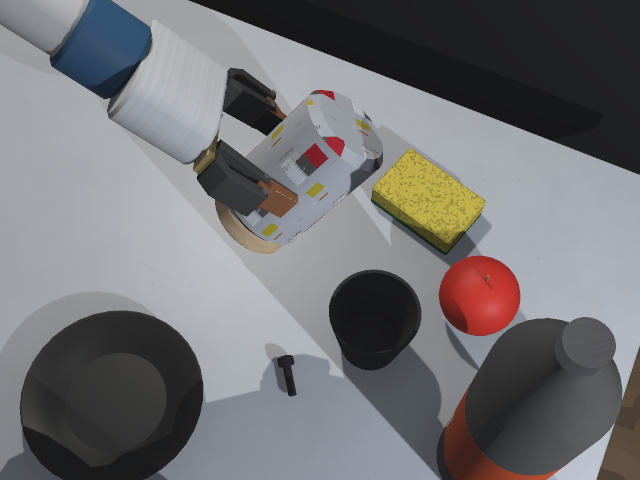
Q1. Is it the bolt or the jar that's farther from the camera?
A1. The bolt

Q2. Estimate the actual length of the sponge.
A2. 3.9 in

Q3. Tell me the width of the sponge in the real world.
A3. 2.6 in

